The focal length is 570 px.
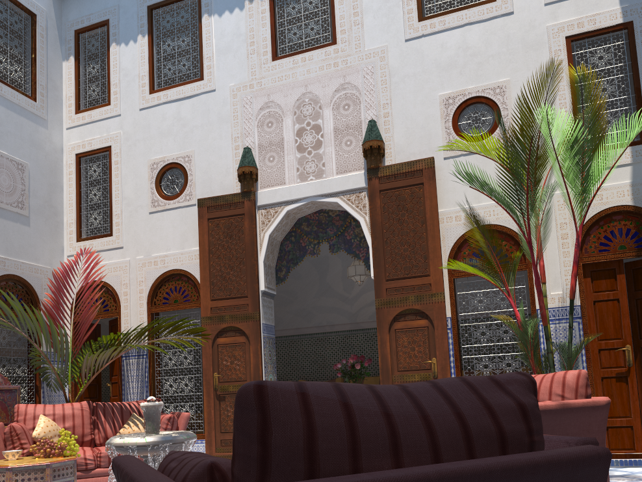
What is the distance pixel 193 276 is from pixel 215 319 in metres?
0.54

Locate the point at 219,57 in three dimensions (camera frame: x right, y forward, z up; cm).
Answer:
(-100, 594, 177)

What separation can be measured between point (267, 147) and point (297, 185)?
50 cm

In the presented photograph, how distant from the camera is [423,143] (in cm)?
501

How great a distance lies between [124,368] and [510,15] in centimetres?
469

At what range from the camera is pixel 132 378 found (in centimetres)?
548

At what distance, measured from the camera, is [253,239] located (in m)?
5.28

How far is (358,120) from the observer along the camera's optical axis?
5.26 metres

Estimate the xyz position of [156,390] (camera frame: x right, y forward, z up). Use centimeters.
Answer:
(-162, 545, -146)

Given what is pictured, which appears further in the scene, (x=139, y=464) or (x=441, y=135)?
(x=441, y=135)

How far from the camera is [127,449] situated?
2.39 meters

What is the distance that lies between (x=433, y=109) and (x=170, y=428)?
11.1 feet

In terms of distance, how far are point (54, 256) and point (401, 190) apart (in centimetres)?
367

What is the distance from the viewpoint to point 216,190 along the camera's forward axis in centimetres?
562

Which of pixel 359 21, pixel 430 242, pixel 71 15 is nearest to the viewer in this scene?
pixel 430 242

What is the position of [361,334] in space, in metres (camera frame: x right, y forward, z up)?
(0.52, 7.17, -1.19)

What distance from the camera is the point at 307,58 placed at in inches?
220

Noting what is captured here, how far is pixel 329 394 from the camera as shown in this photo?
802 mm

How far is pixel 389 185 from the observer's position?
16.3ft

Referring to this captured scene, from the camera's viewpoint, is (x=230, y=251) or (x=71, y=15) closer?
(x=230, y=251)

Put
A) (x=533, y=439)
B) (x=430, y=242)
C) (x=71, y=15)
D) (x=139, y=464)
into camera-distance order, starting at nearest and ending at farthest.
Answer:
(x=533, y=439), (x=139, y=464), (x=430, y=242), (x=71, y=15)

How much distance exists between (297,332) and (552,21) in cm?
446

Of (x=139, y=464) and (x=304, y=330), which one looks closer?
(x=139, y=464)
